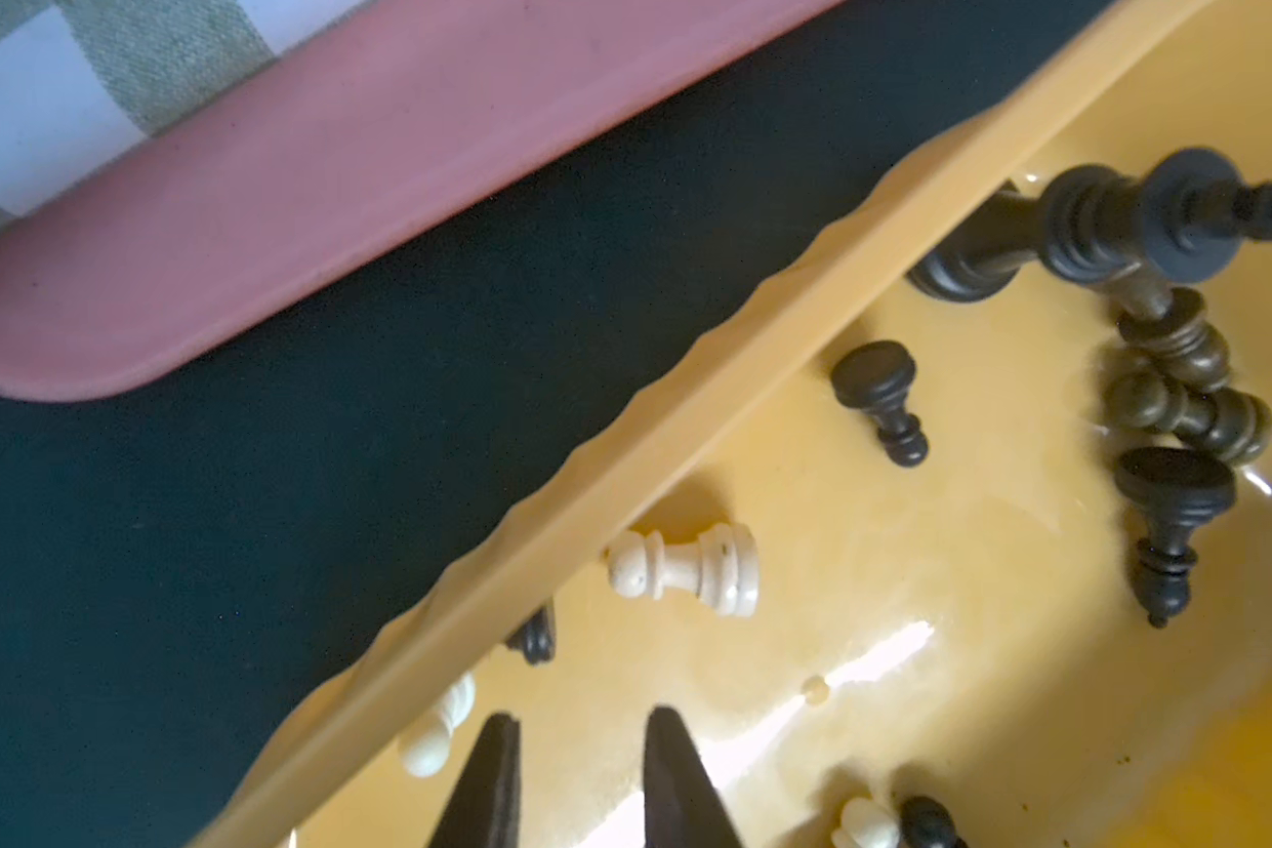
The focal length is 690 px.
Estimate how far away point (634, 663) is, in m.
0.140
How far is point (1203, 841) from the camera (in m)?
0.143
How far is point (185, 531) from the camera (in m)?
0.129
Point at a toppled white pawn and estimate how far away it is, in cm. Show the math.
Location: (715, 568)
Opposite edges: (608, 570), (757, 570)
Apparent size = 757 - 608 = 149 px
Physical size ≈ 2.8 cm
Distance from the camera = focal length × physical size / apparent size = 690 × 2.8 / 149 = 13.0 cm
